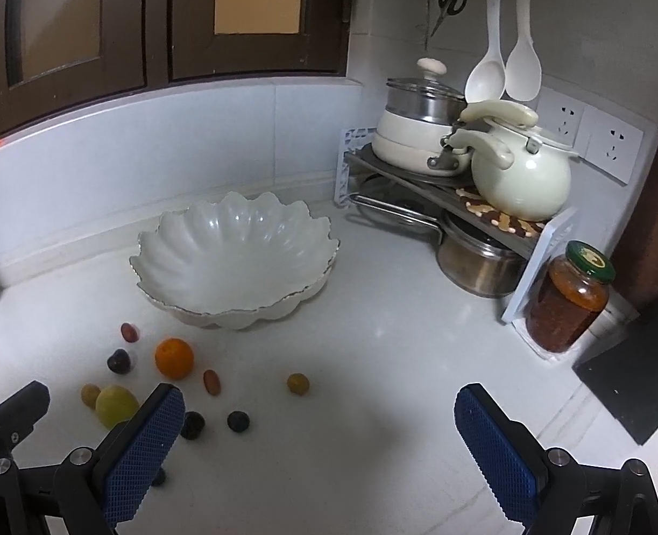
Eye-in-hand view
* **the point at (139, 180) to the point at (312, 401) dist (centimetres):** 45.0
* **the point at (139, 180) camera distance (centimetres):** 48.4
* **closer one (the point at (444, 439), the point at (411, 295)):** point at (444, 439)
* **measured depth of the point at (396, 320) (centimetres):** 43.0
* **the point at (189, 387) distance to camera (centimetres):** 31.9
* **more distant: the point at (312, 401) or the point at (133, 126):** point at (133, 126)
* **estimated 3D distance, the point at (189, 387) to the point at (396, 320) (centimetres):** 27.1
